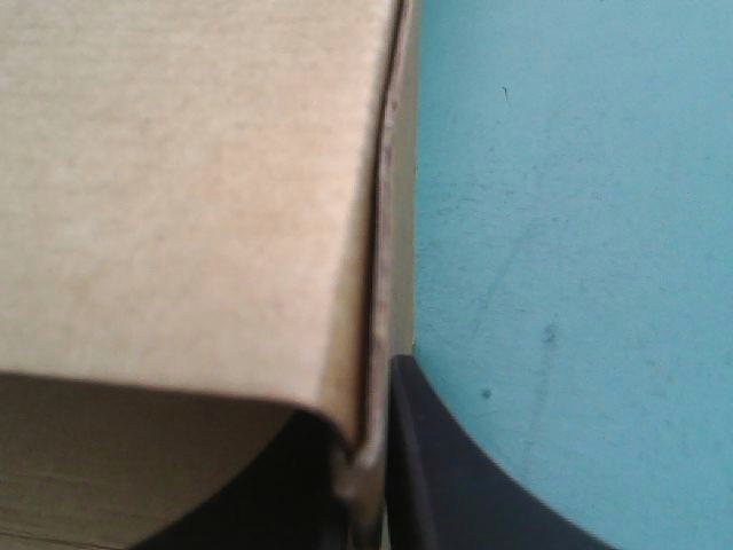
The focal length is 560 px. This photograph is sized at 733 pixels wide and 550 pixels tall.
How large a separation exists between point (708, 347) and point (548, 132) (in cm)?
10.2

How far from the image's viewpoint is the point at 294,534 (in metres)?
0.061

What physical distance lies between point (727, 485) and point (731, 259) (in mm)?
79

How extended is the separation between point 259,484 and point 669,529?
165mm

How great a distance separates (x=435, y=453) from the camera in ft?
0.267

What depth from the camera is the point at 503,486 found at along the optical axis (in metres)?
0.074

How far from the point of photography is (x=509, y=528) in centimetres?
6.3

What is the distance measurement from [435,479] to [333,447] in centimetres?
1.6

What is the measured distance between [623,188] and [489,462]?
0.175m

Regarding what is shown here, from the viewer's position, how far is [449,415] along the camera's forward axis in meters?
0.092

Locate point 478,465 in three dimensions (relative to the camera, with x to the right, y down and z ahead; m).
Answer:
(0.016, 0.030, 0.079)

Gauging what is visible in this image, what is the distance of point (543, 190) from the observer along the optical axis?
23.0 cm

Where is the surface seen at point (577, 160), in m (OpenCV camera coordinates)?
(0.087, -0.036, 0.232)

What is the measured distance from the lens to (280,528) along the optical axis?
0.062 m

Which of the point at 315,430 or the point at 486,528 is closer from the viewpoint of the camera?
the point at 486,528

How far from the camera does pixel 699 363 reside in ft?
0.649

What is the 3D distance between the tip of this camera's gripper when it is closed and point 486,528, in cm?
6.1

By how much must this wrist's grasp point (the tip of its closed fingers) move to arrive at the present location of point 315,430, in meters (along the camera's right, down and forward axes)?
(-0.009, -0.004, -0.035)

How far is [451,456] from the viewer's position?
81 mm

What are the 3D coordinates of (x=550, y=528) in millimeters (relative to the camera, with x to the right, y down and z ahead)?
(21, 31, 64)
